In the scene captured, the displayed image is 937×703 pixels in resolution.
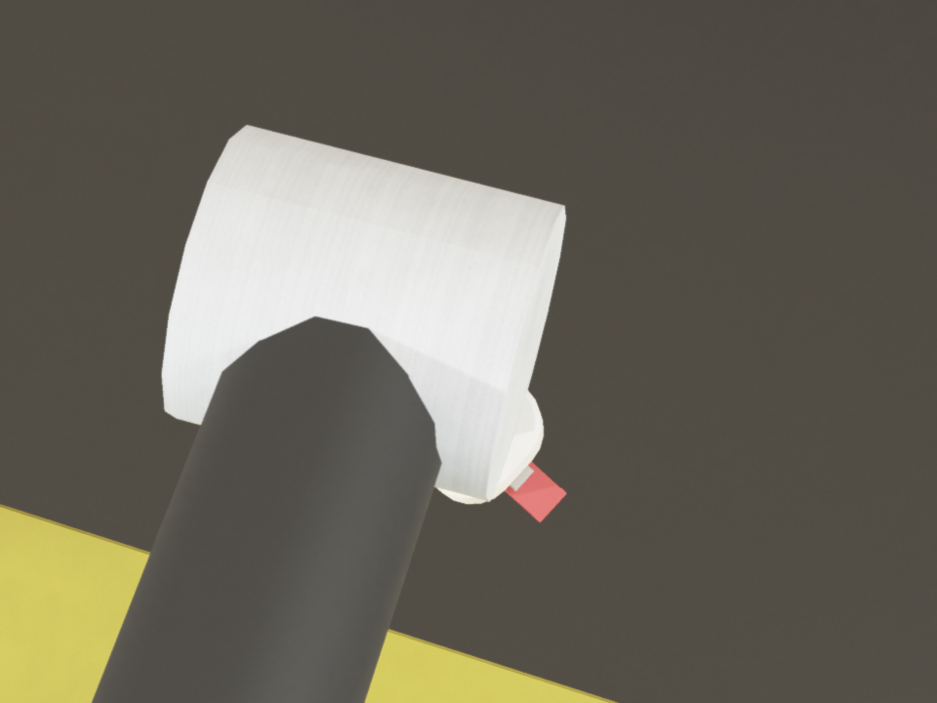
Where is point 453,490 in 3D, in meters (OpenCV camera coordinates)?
(-0.005, 0.046, 0.820)

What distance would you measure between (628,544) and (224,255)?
1.50 metres

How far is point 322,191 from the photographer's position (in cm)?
79.2

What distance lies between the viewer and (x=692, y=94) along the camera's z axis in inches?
94.87

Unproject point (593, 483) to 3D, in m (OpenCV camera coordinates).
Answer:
(0.114, 0.120, 2.269)

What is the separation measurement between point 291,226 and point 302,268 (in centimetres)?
1.5

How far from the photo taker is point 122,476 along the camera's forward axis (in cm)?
226.9

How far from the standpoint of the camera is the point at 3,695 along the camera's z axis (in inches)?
48.79

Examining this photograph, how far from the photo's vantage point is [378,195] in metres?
0.79

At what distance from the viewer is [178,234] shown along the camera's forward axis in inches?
92.71

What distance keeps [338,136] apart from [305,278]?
1.63 metres

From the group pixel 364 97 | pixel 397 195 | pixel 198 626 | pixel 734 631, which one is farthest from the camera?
pixel 364 97

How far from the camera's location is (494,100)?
2407mm

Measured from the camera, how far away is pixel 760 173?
2.38m

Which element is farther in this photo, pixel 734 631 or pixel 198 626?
pixel 734 631

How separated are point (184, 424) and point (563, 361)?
0.35 metres

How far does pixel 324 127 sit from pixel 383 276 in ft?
5.36

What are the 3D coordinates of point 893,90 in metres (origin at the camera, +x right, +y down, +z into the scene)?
(0.412, -0.253, 2.412)

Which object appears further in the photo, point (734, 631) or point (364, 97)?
point (364, 97)

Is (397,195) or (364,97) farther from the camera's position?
(364,97)

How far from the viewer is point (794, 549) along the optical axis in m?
2.25

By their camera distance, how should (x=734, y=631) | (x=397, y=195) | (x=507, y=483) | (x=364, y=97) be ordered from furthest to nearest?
(x=364, y=97), (x=734, y=631), (x=507, y=483), (x=397, y=195)

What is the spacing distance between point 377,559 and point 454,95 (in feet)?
5.54
